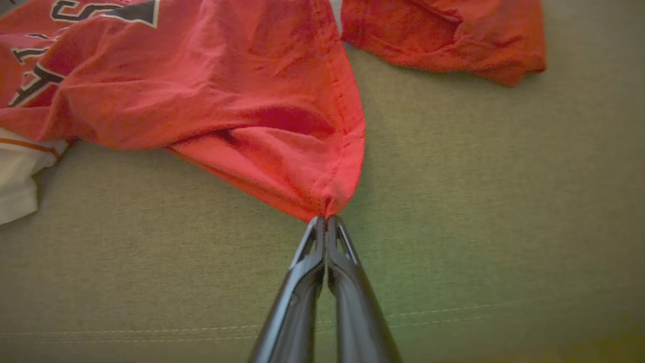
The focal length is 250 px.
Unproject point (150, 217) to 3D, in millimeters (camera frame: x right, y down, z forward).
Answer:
(-120, 12, 171)

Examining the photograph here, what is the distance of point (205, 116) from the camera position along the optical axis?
0.152 m

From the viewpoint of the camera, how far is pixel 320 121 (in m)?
0.164

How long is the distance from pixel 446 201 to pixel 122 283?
0.723 ft

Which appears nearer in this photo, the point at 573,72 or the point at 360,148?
the point at 360,148

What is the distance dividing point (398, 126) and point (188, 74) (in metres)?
0.146

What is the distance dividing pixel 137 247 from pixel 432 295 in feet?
0.637

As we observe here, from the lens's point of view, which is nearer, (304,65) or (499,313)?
(499,313)

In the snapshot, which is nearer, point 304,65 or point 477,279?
point 477,279

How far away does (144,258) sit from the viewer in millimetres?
165

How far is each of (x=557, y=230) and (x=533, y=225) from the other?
0.014 metres

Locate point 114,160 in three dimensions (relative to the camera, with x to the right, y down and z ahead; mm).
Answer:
(-161, -31, 187)

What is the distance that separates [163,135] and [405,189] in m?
0.158

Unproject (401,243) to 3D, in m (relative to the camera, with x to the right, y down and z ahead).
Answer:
(0.048, 0.026, 0.154)

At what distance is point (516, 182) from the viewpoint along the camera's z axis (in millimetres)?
157

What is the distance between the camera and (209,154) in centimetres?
15.2

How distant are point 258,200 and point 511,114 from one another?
187 mm

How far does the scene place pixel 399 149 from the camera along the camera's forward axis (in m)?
0.170

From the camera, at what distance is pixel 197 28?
17.0 centimetres

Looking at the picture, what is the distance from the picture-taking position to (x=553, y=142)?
164mm

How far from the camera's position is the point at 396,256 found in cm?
15.3
